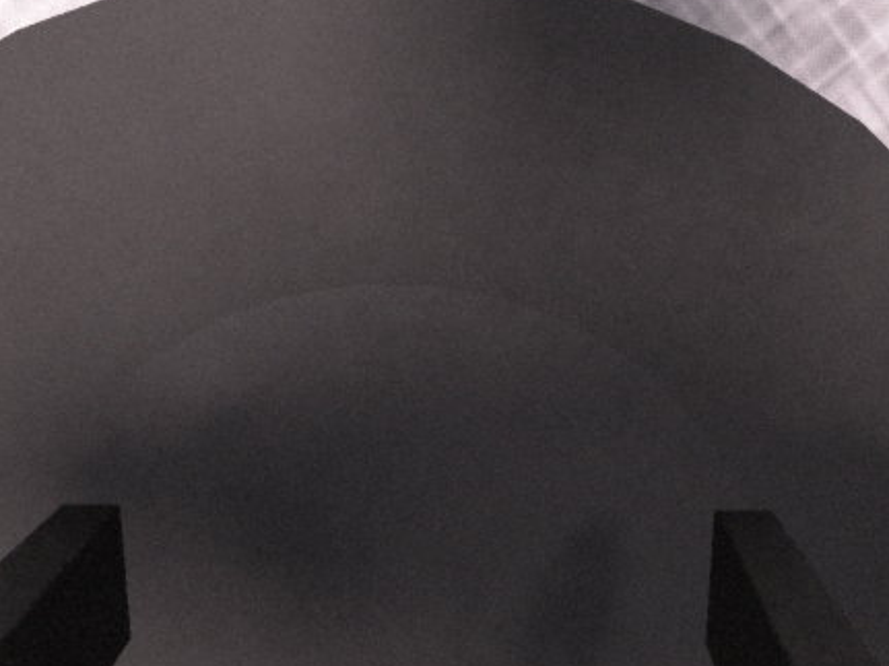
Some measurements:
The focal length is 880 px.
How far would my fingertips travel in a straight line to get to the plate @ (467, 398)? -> I'd put it at 4.7 centimetres.
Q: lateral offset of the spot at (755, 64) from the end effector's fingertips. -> Looks like 4.9 centimetres to the right.
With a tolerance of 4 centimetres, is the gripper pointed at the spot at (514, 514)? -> Yes.
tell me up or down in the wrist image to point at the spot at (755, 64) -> Move the hand up.
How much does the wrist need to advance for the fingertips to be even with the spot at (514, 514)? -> Roughly 4.7 centimetres ahead of the tips.
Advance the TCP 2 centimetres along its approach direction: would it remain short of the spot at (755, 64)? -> Yes.
